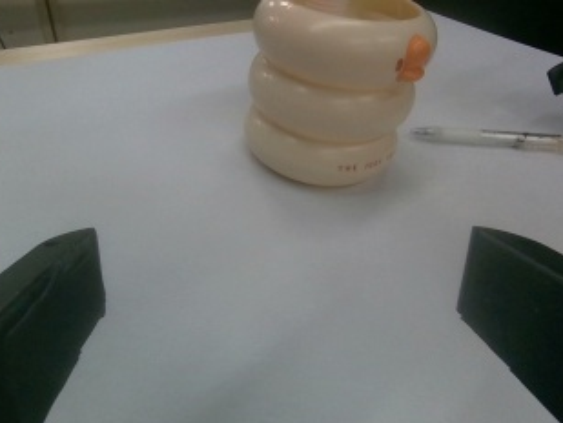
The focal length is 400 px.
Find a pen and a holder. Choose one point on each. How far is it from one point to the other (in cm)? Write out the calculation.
Pen: at (503, 139), depth ≈ 31.4 cm
Holder: at (328, 90), depth ≈ 21.0 cm
Difference in the image plane ≈ 16.3 cm
Depth difference = 31.4 − 21.0 = 10.4 cm
Distance = √(difference in the image plane² + depth difference²) = √(16.3² + 10.4²) = 19.3 cm
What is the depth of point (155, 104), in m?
0.314
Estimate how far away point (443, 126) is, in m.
0.327
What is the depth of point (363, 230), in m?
0.227
